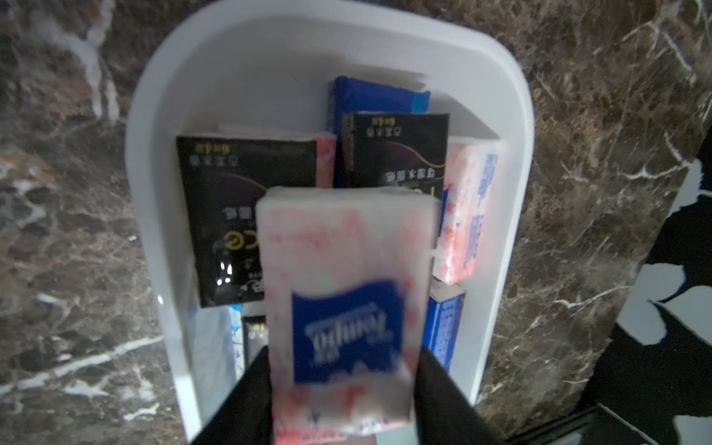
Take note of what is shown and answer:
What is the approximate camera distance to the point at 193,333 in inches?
3.64

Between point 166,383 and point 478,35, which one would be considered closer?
point 478,35

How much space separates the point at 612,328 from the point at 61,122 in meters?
0.662

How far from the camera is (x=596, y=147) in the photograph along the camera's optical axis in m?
0.252

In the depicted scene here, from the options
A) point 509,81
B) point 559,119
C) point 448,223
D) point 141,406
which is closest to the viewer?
point 509,81

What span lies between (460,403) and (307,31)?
11.1 centimetres

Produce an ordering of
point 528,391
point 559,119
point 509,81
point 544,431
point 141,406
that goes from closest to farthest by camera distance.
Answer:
point 509,81 → point 141,406 → point 559,119 → point 528,391 → point 544,431

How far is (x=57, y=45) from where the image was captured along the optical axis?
0.100m

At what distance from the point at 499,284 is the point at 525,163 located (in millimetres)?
65

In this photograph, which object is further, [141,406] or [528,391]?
[528,391]

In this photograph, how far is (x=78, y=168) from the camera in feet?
0.371

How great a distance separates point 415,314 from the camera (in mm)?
75

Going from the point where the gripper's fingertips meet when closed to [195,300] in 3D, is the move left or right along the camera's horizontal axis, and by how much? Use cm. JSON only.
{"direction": "left", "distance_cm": 5.8}

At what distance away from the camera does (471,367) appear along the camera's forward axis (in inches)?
6.56

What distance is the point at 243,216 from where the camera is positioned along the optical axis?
9.0cm

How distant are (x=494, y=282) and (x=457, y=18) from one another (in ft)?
0.511

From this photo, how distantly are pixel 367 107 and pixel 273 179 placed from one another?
0.058 metres

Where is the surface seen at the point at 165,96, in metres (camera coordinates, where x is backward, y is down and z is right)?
(-0.066, -0.030, -0.049)

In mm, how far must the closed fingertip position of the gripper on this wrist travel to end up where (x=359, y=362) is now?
23

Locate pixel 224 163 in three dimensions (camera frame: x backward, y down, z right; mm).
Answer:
(-84, -17, -42)

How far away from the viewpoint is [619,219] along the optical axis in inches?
12.35

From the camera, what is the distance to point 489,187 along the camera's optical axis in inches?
5.35

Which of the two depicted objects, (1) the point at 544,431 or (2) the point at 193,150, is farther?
(1) the point at 544,431

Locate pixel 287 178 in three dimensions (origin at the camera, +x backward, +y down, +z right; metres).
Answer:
(-0.093, -0.013, -0.023)

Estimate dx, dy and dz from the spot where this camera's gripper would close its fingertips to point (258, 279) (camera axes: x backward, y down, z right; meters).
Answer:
(-0.004, -0.027, -0.036)

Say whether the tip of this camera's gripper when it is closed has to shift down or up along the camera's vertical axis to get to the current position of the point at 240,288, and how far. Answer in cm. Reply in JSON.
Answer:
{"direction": "up", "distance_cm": 2.4}

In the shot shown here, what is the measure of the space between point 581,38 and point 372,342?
282 millimetres
